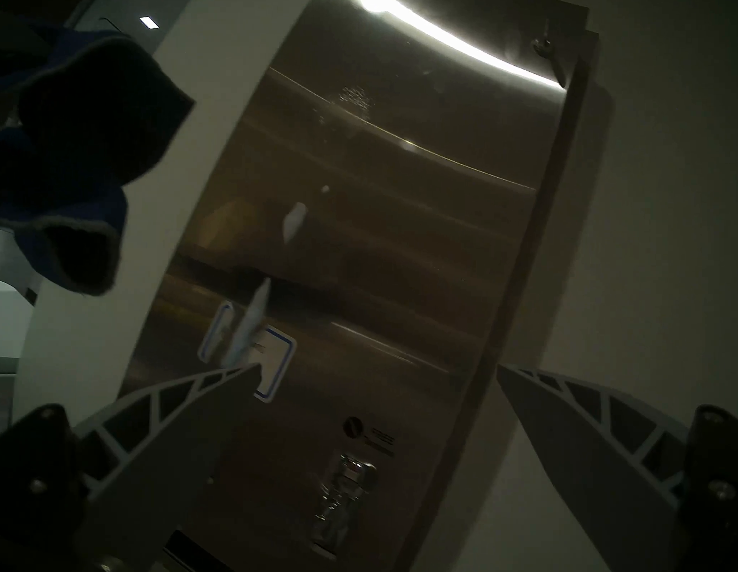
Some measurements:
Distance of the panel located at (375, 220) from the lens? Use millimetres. 293 mm
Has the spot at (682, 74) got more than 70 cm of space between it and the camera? No
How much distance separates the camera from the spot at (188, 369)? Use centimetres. 31.4 cm
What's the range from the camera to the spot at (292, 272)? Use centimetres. 30.3 cm
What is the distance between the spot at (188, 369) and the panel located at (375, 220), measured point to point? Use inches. 8.6 in
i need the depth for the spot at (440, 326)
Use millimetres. 267 mm
